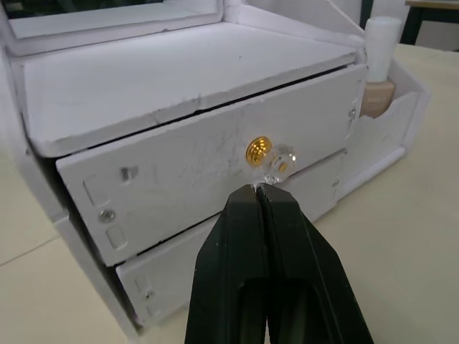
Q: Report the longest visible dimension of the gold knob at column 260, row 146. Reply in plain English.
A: I'd say 0.6 inches.
